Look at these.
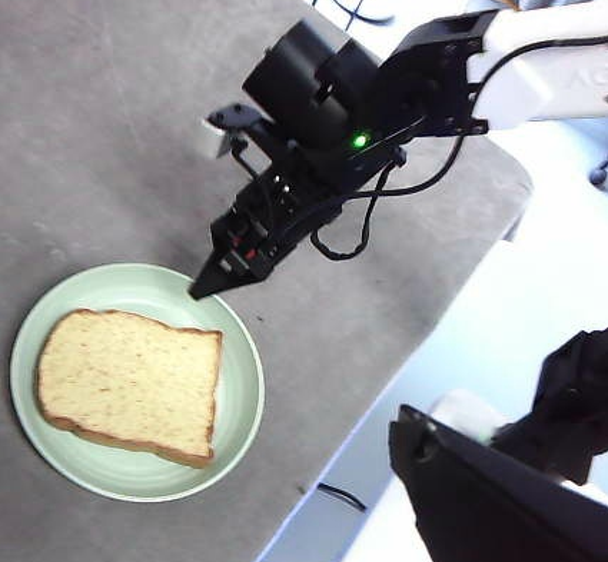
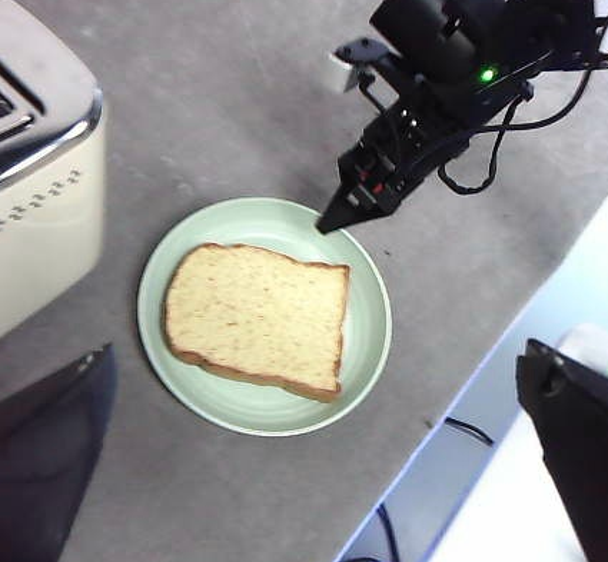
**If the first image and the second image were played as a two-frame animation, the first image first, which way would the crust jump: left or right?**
right

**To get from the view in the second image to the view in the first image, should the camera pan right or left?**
right

